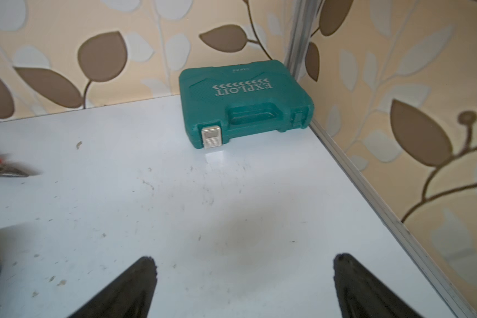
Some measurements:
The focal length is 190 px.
Question: From fingertips to the green tool case at (240, 100), what's the distance in cm? Roughly is fine. Digits only.
Answer: 31

